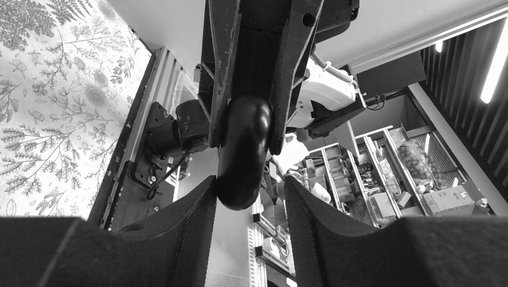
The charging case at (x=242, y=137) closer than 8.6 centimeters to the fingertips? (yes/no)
yes
